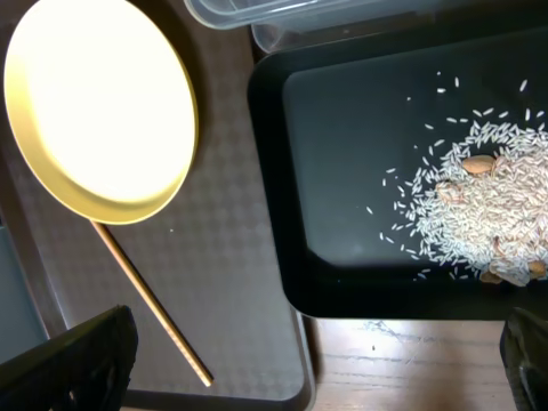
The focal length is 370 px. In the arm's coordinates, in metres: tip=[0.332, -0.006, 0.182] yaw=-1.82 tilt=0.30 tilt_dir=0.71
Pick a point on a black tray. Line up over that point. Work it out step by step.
Black tray: at (338, 125)
Where the gripper would land: (378, 186)
Offset right in the picture ≈ -0.031 m
Offset up in the picture ≈ 0.044 m
Picture right, in the arm's axes = (cos(yaw), sin(yaw)) = (cos(-1.82), sin(-1.82)) = (-0.247, -0.969)
Picture up, in the arm's axes = (-sin(yaw), cos(yaw)) = (0.969, -0.247)
Move = offset right × picture right + offset up × picture up = -0.031 × (-0.247, -0.969) + 0.044 × (0.969, -0.247) = (0.050, 0.019) m
Goal = tip + move = (0.332, -0.006) + (0.050, 0.019) = (0.382, 0.013) m
Distance to move = √(0.050² + 0.019²) = 0.053 m
Lined up before moving (within 0.02 m)? 0.053 ≥ 0.02, so no
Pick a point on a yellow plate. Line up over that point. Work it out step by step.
Yellow plate: at (101, 98)
Where the gripper would land: (378, 186)
Offset right in the picture ≈ -0.235 m
Offset up in the picture ≈ 0.063 m
Picture right, in the arm's axes = (cos(yaw), sin(yaw)) = (cos(-1.82), sin(-1.82)) = (-0.247, -0.969)
Picture up, in the arm's axes = (-sin(yaw), cos(yaw)) = (0.969, -0.247)
Move = offset right × picture right + offset up × picture up = -0.235 × (-0.247, -0.969) + 0.063 × (0.969, -0.247) = (0.119, 0.212) m
Goal = tip + move = (0.332, -0.006) + (0.119, 0.212) = (0.451, 0.206) m
Distance to move = √(0.119² + 0.212²) = 0.243 m
Lined up before moving (within 0.02 m)? 0.243 ≥ 0.02, so no
